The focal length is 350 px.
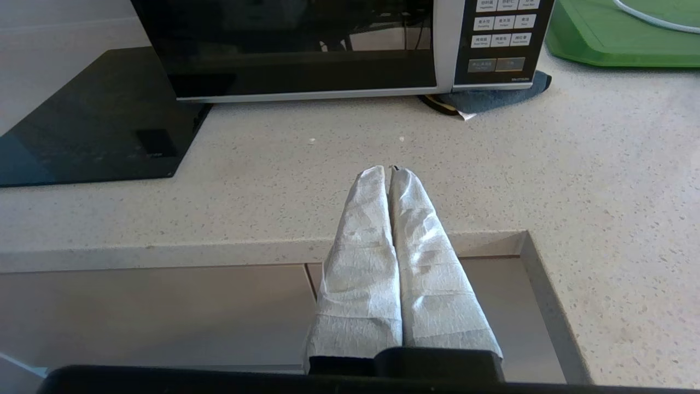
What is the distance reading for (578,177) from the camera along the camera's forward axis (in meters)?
0.367

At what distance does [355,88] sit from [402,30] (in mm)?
91

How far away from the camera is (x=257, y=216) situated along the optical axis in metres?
0.331

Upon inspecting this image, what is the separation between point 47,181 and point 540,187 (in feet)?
1.786

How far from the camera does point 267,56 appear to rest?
437 mm

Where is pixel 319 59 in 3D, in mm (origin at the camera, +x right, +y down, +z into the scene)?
(-39, -170, 437)

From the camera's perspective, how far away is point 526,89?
46.4 cm

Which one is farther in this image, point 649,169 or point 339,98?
point 339,98

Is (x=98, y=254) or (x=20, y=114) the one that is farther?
(x=20, y=114)

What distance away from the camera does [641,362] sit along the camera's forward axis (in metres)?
0.240

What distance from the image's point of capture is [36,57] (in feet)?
2.199

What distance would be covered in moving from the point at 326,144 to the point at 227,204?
0.126 meters

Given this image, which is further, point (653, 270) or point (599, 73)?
point (599, 73)

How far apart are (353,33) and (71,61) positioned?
56.2 centimetres

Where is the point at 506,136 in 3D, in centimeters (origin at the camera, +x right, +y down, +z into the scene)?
(18.2, -7.1, 41.3)

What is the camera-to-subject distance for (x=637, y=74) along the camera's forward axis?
0.476m

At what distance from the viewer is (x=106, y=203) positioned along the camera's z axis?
1.197 feet
